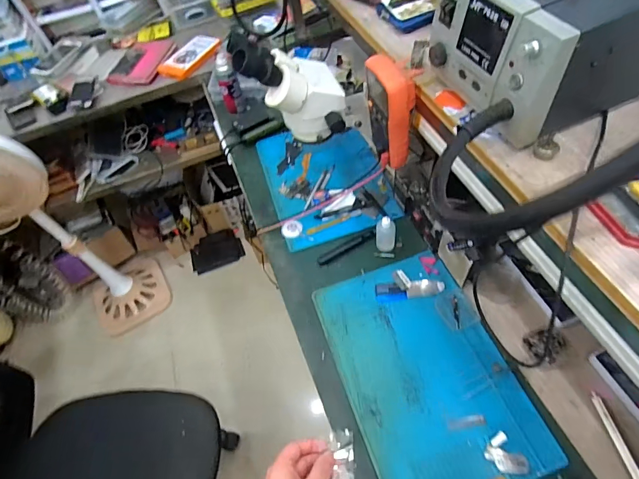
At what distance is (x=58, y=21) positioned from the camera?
126.7 cm

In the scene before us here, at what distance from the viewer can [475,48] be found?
451mm

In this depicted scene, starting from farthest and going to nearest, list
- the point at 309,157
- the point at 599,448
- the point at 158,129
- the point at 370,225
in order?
the point at 158,129 > the point at 309,157 > the point at 370,225 > the point at 599,448

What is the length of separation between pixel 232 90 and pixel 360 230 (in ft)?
1.720

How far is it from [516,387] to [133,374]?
134.4 cm

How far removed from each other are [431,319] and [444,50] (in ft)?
1.347

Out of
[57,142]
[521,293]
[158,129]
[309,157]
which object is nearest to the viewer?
[521,293]

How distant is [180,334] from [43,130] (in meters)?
0.833

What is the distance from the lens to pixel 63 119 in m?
1.115

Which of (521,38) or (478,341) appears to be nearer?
(521,38)

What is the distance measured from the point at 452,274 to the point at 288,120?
41.4cm

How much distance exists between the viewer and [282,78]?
66.0cm

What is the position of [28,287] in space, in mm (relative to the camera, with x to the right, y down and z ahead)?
(-1197, 199, 1630)

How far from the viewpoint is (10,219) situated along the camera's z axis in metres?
1.216

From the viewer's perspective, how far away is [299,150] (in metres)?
0.953

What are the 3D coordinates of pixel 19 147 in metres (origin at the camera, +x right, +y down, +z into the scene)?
(-0.720, -0.221, 0.949)

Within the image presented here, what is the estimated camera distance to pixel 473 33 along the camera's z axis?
1.470 feet

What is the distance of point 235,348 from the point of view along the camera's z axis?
152.7cm

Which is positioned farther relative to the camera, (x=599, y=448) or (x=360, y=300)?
(x=360, y=300)

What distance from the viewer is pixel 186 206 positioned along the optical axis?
175.3 centimetres

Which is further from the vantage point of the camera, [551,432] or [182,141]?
[182,141]

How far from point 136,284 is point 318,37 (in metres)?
1.171

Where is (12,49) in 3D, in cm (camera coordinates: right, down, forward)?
(-91.5, -56.6, 118.2)
